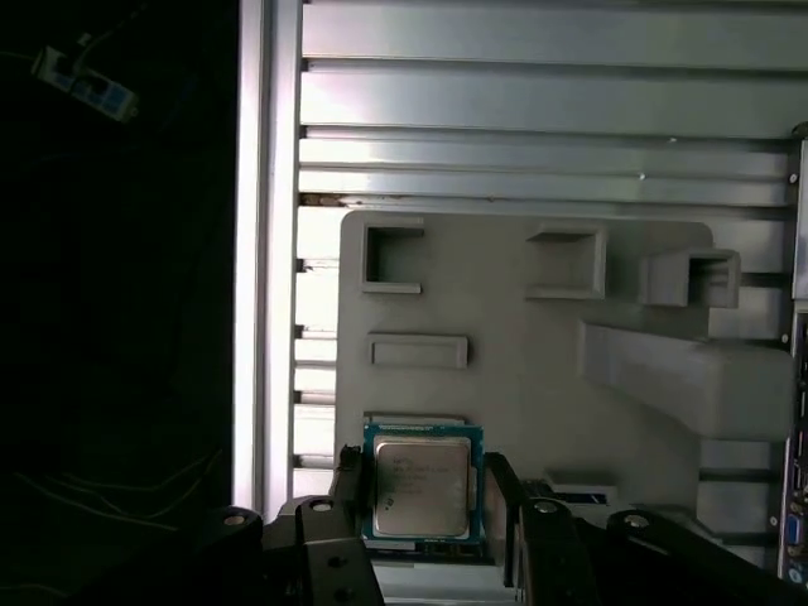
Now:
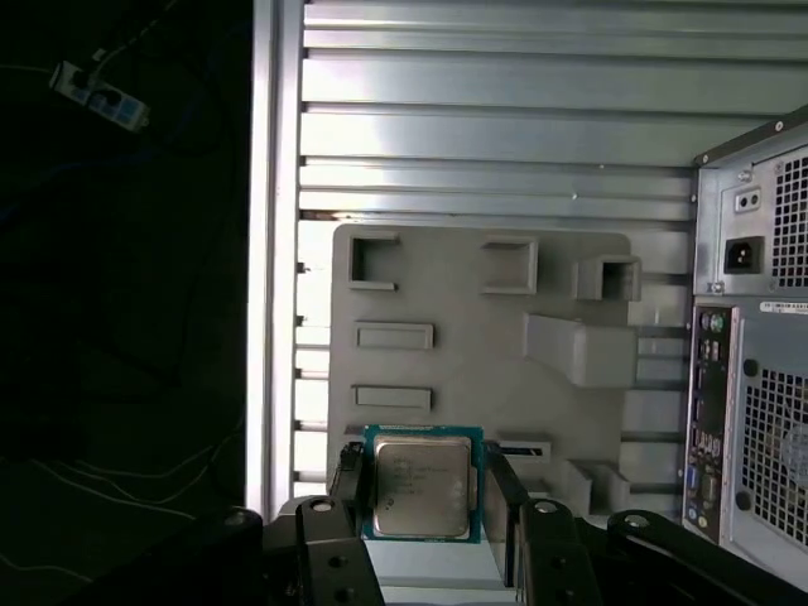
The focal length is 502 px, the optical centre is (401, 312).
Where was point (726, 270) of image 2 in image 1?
out of view
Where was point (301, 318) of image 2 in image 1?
[300, 328]
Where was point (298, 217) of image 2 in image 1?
[297, 203]
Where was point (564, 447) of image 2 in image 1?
[631, 489]
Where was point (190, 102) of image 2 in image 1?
[181, 91]
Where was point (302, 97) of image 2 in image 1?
[302, 53]
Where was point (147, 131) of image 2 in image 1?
[136, 122]
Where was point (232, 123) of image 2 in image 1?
[227, 112]
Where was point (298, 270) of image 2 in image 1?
[297, 269]
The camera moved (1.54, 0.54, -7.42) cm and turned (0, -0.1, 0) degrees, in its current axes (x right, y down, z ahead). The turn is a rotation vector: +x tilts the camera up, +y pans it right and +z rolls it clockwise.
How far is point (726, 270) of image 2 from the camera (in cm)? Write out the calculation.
Match in image 1: out of view, so can't triangulate
Estimated depth ≈ 34.0 cm
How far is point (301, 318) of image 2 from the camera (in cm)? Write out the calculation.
Match in image 1: (300, 328)
Lens distortion: small
Corrected for the turn = (300, 328) rotated by (0, 0.1, 0) degrees = (301, 328)
Disparity in y = 328 − 318 = 10 px
Pixels from centre = 328 − 312 = 16 px
Depth = (focal length × move down − pixels from centre × move ahead) ÷ disparity = (502 × 0.54 − 16 × (-7.42)) ÷ 10 = (271.08 − (-118.72)) ÷ 10 = 389.8 ÷ 10 = 39.0 cm
